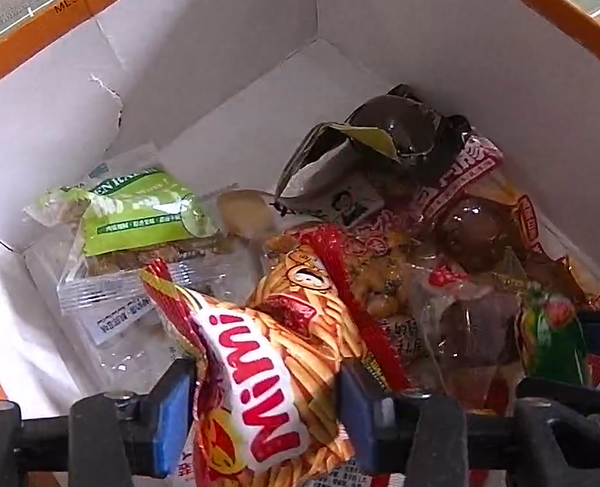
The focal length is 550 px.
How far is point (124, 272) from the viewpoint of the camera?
0.636 feet

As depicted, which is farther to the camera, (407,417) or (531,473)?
(407,417)

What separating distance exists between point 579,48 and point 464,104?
0.083 m

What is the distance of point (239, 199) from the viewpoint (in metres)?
0.246

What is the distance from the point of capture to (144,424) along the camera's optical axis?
99mm

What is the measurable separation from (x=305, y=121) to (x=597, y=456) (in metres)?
0.232

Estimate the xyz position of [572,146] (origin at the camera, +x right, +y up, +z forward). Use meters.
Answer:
(0.113, 0.040, 0.205)

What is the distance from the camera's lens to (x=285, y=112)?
286mm

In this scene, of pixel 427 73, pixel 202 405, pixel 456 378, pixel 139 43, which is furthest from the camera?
pixel 427 73

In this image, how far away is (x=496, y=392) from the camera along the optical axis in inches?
7.65

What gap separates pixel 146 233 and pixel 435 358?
4.51 inches

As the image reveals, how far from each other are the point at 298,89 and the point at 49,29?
14.4 centimetres

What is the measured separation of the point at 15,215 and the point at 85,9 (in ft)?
0.349

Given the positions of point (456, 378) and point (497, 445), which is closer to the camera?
point (497, 445)

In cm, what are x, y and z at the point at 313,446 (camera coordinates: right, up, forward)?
(0.4, -5.4, 13.9)

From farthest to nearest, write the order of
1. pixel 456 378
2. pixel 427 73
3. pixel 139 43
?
pixel 427 73
pixel 139 43
pixel 456 378

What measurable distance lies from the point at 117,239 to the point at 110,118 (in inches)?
3.13

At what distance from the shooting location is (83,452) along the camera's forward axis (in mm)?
77

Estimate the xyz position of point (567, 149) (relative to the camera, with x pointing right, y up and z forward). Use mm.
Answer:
(113, 39, 209)

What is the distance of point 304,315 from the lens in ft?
0.509

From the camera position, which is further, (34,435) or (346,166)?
(346,166)

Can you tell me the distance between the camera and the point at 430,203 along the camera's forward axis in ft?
0.794

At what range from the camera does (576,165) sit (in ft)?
0.689
